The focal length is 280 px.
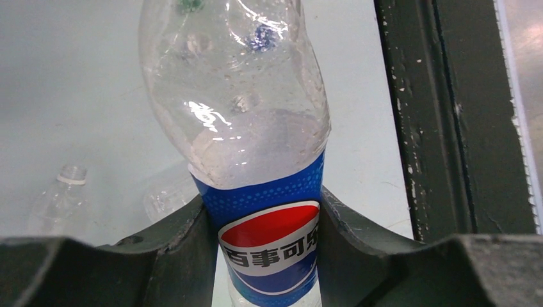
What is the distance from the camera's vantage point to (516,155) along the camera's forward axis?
300mm

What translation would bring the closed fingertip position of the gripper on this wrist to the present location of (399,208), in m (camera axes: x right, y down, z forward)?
(0.151, 0.047, 0.173)

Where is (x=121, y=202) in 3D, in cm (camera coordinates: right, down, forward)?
(-21.3, 6.8, 38.3)

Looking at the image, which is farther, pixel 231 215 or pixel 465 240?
pixel 231 215

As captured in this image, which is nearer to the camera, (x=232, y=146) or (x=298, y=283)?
(x=232, y=146)

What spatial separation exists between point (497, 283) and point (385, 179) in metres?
0.316

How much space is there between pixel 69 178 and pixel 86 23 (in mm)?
230

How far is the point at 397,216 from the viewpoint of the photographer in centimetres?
32.3

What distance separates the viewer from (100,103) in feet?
1.294

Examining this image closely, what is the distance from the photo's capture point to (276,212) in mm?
98

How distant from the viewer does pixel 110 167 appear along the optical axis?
0.388 meters

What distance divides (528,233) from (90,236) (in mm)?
547

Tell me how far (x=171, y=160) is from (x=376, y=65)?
29.1 cm

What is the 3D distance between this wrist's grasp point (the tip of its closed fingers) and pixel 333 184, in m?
0.203

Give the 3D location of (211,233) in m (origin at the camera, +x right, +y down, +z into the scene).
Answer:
(-0.023, 0.030, 0.103)

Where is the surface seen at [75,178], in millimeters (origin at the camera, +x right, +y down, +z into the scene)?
(-258, 31, 356)

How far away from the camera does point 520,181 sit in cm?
29.9

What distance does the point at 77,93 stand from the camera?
15.82 inches

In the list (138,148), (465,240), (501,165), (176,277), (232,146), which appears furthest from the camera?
(138,148)

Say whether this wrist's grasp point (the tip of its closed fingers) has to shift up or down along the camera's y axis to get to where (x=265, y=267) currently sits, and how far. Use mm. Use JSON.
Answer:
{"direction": "down", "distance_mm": 29}

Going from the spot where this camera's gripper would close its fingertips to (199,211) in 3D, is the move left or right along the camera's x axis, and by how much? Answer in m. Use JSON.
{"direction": "left", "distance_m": 0.024}

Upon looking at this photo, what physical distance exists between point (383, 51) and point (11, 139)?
0.555 m

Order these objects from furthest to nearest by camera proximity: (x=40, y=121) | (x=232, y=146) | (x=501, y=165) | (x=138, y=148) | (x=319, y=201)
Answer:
(x=40, y=121), (x=138, y=148), (x=501, y=165), (x=319, y=201), (x=232, y=146)

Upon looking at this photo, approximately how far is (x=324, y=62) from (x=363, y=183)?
157mm

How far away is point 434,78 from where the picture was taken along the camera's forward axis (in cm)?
31.9

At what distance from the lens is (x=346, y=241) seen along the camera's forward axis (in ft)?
0.238

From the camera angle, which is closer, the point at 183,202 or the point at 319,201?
the point at 319,201
